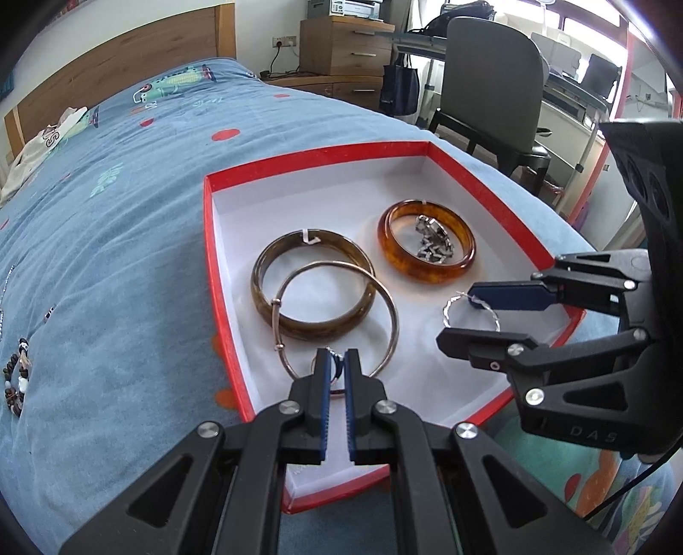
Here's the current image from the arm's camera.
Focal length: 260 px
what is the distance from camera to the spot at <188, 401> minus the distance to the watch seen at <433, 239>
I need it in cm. -6.8
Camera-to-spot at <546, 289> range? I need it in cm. 11.3
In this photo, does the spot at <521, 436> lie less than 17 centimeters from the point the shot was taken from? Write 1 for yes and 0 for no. 1
